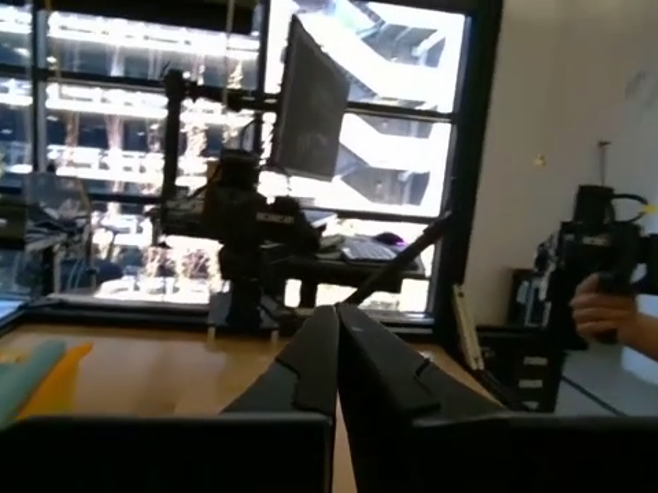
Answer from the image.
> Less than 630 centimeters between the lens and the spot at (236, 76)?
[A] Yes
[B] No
[A] Yes
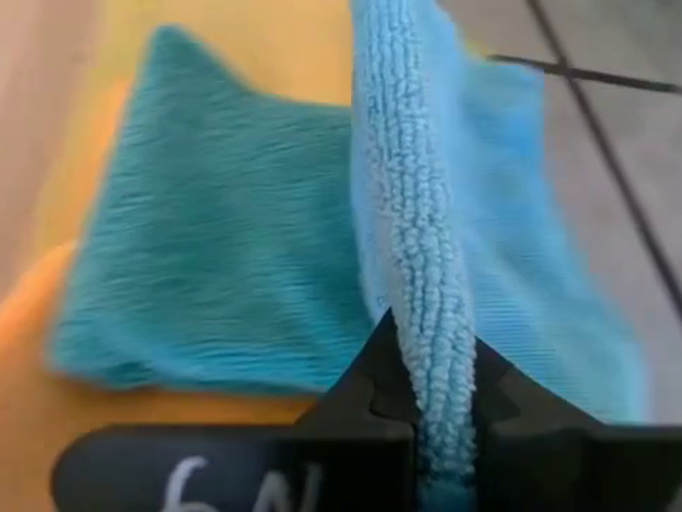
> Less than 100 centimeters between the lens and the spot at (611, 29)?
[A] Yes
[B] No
[B] No
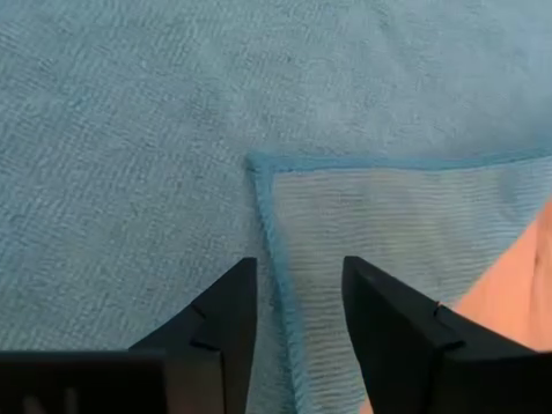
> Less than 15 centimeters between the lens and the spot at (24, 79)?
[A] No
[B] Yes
[B] Yes
